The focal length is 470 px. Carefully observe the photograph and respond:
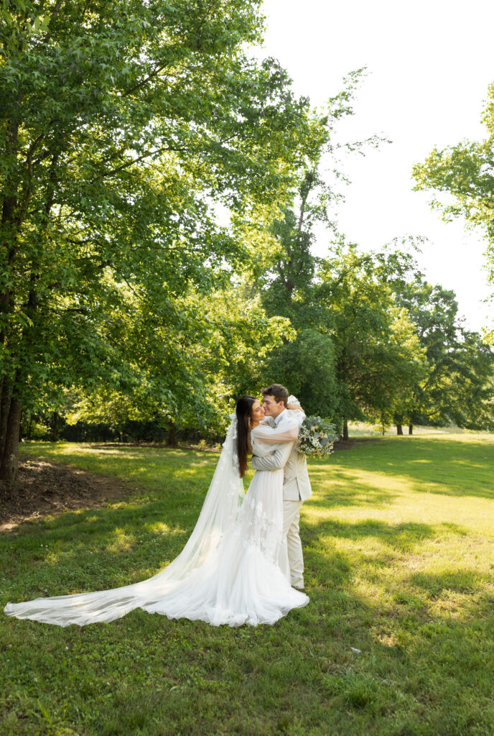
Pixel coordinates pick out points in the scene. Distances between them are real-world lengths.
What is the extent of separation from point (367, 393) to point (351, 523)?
21389mm

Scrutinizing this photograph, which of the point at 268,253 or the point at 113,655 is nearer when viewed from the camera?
the point at 113,655

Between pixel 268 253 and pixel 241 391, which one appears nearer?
pixel 268 253

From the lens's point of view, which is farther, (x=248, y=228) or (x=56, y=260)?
(x=248, y=228)

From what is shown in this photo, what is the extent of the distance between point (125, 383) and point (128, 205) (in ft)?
12.6

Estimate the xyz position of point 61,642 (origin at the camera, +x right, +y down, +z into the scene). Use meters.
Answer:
(-1.75, 2.59, 4.48)

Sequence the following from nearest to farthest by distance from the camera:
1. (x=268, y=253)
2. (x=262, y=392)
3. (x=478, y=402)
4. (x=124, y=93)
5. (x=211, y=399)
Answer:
(x=262, y=392) → (x=124, y=93) → (x=211, y=399) → (x=268, y=253) → (x=478, y=402)

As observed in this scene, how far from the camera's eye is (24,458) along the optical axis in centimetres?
1530

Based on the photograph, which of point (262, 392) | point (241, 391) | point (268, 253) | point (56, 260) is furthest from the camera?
point (241, 391)

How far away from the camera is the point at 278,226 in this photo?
2323 cm

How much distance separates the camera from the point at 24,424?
79.7 feet

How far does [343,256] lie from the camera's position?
28203 millimetres

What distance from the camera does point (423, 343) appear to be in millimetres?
38625

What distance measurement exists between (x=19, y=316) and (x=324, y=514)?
23.7ft

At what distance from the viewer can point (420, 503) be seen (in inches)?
462

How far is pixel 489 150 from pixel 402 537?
20092mm

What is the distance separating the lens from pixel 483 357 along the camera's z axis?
37.0m

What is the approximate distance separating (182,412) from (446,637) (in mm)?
7454

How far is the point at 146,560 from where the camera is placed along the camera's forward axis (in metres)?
7.02

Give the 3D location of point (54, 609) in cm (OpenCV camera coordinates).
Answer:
(-209, 263, 517)

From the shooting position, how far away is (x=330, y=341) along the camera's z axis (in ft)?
78.8

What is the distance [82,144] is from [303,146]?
7193 millimetres

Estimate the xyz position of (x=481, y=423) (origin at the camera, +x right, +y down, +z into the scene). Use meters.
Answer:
(19.91, 4.73, 40.25)
